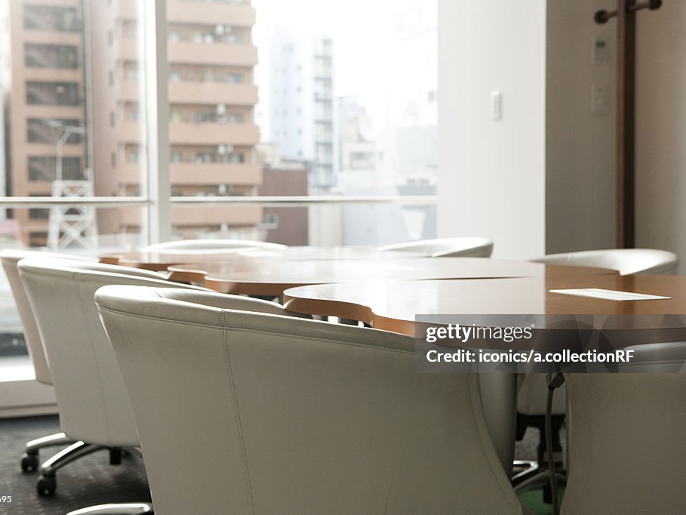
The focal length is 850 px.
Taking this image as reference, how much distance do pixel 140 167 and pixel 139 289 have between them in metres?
3.13

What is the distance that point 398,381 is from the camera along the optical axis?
116cm

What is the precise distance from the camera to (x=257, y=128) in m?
4.73

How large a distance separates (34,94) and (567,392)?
3569mm

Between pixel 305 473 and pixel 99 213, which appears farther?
pixel 99 213

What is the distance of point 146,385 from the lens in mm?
1278

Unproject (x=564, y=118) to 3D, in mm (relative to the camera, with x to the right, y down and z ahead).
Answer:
(1033, -649, 3944)

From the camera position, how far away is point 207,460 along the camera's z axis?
1.23 meters

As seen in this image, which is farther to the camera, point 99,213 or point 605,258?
point 99,213

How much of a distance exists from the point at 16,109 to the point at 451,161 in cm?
227

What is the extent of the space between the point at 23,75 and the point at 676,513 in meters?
3.81

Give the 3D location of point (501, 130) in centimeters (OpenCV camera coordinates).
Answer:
(79, -63, 422)

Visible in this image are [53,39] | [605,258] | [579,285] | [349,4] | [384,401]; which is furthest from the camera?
[349,4]

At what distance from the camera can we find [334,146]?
4.98 meters

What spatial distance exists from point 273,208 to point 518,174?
1369 mm

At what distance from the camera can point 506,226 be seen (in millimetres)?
4206

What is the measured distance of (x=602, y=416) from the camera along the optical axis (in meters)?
1.21

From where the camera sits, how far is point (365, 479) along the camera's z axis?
117cm

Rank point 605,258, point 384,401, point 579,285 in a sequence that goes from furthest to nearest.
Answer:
point 605,258, point 579,285, point 384,401

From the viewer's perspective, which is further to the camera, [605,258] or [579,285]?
[605,258]

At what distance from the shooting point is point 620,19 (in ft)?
12.4

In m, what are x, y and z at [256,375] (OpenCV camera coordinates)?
(-0.12, 0.16, 1.17)

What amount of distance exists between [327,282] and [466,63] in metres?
2.82
